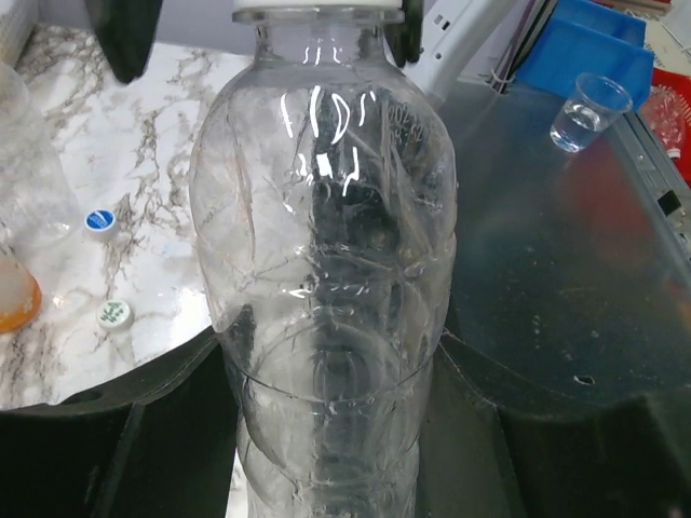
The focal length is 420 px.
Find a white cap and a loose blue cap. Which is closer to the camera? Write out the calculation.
White cap: pixel (113, 314), depth ≈ 38.7 cm
Loose blue cap: pixel (99, 220), depth ≈ 42.7 cm
Depths: 38.7 < 42.7
Closer to the camera: white cap
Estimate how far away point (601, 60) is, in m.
0.691
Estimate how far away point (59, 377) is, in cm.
35.5
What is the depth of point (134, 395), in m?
0.075
